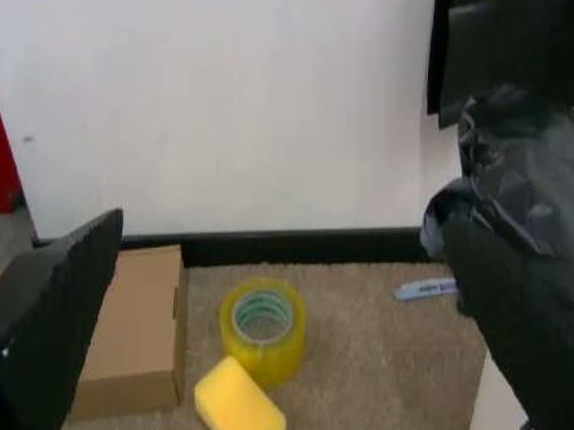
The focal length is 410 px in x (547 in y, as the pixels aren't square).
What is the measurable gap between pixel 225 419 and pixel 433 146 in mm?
422

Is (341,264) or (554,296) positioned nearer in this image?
(554,296)

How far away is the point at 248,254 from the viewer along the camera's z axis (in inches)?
27.19

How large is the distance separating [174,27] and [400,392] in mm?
476

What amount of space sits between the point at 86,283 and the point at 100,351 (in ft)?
1.531

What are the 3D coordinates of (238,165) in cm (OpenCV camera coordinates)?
(-7.6, -5.7, 63.0)

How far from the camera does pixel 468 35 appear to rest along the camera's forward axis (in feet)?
1.698

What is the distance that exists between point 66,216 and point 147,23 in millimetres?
296

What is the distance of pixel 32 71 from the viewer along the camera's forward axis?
1.797 feet

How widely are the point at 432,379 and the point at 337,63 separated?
13.74 inches

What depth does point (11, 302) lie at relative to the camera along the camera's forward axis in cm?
7.7

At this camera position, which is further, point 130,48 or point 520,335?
point 130,48

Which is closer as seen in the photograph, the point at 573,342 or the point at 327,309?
the point at 573,342

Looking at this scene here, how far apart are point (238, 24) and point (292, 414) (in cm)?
39.0

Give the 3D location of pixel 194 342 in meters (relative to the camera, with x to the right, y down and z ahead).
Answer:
(-0.138, 0.143, 0.593)

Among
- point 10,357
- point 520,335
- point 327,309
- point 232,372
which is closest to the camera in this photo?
point 10,357

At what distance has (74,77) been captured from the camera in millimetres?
555

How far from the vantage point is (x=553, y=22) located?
534 millimetres

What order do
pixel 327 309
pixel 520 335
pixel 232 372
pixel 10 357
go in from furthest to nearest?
pixel 327 309, pixel 232 372, pixel 520 335, pixel 10 357

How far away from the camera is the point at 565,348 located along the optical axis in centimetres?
8.3

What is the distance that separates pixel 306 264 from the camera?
701 millimetres

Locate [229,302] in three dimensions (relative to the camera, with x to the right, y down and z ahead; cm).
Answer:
(-8.4, 9.6, 58.7)

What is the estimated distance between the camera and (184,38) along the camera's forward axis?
0.543 m
